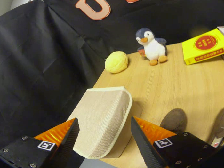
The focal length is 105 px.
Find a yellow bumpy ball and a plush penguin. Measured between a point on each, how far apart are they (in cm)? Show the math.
Yellow bumpy ball: at (116, 61), depth ~ 67.1 cm
Plush penguin: at (152, 45), depth ~ 51.9 cm
Gap across the image ~ 21.1 cm
Depth gap = 67.1 - 51.9 = 15.2 cm
Total distance = sqrt(gap across the image**2 + depth gap**2) = sqrt(21.1**2 + 15.2**2) = 26.0 cm
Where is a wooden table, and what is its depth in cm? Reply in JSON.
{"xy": [183, 85], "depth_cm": 34.6}
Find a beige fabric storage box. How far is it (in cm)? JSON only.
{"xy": [99, 107], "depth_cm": 30.8}
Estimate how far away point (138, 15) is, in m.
0.608
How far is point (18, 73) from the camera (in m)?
0.710
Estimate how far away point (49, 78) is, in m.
0.915
